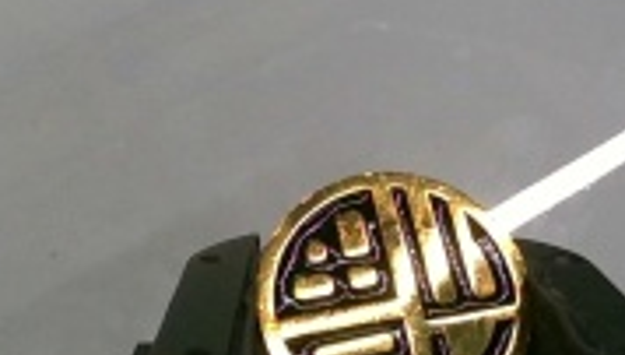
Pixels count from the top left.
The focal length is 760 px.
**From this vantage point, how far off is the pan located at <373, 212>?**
I don't see any pan in this image.

**How much distance separates the camera from the gold disc located at <391, 311>?**
The gold disc located at <391, 311> sits 7.9 cm from the camera.

**The spot at pixel <605, 72> is it farther from camera than the spot at pixel <363, 254>? Answer yes or no.**
Yes.

